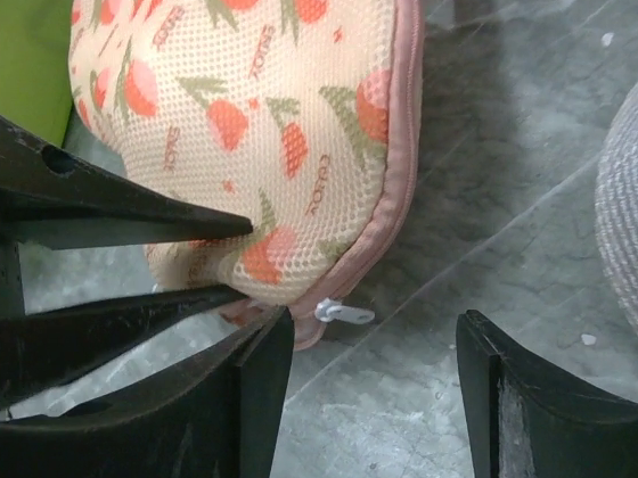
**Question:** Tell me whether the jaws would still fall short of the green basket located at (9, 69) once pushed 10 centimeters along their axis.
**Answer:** yes

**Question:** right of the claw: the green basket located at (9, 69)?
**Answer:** no

